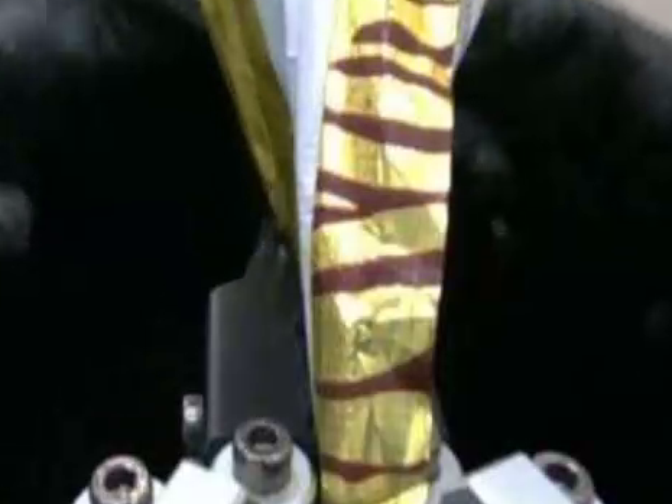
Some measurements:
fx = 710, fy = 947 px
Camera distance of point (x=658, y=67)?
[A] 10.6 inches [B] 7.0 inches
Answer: B
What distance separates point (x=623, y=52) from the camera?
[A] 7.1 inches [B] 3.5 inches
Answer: A
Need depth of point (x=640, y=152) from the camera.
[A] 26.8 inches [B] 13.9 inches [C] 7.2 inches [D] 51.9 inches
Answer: C
